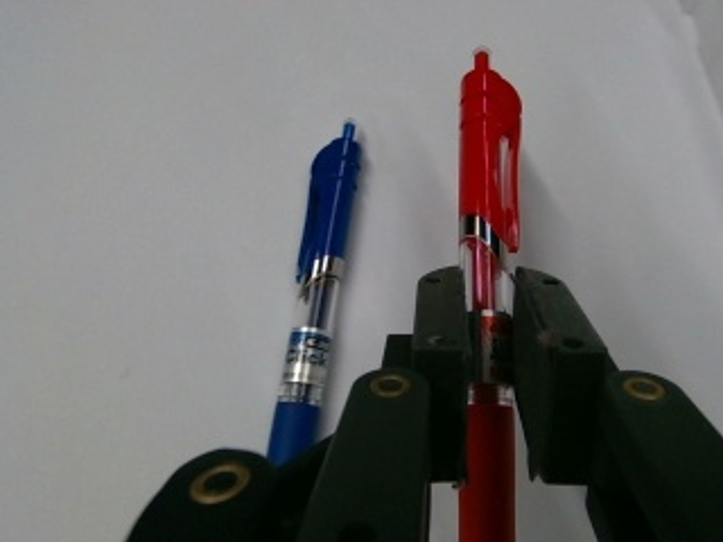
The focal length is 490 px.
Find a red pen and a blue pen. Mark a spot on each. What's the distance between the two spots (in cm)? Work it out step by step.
Red pen: pixel (489, 127), depth ≈ 11.0 cm
Blue pen: pixel (337, 165), depth ≈ 15.9 cm
Difference across the image ≈ 4.4 cm
Depth difference = 15.9 − 11.0 = 4.9 cm
Straight-line distance = √(difference across the image² + depth difference²) = √(4.4² + 4.9²) = 6.6 cm
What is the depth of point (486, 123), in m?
0.110
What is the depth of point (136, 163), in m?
0.176
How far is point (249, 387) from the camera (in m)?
0.141
